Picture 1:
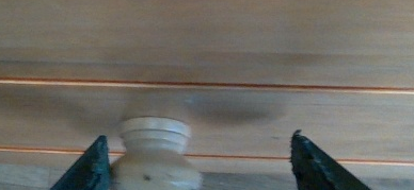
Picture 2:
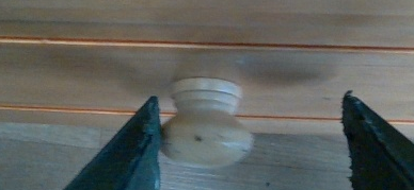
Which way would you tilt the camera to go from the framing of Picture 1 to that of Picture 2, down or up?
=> Down.
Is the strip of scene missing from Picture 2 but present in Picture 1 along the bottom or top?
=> Top.
